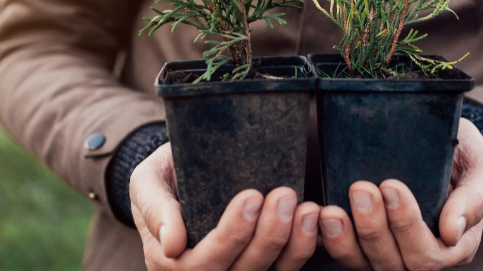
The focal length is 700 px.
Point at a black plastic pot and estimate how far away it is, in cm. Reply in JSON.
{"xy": [236, 135], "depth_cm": 39.3}
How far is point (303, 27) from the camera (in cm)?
53.1
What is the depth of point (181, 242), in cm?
39.8
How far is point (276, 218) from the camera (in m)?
0.390
